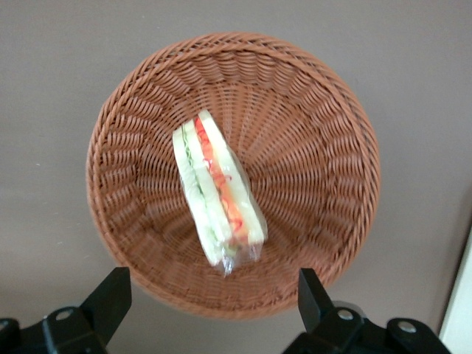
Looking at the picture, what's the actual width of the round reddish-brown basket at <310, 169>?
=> 288 mm
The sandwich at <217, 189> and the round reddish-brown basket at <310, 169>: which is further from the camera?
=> The round reddish-brown basket
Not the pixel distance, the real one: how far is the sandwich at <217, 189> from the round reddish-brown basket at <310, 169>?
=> 131 mm
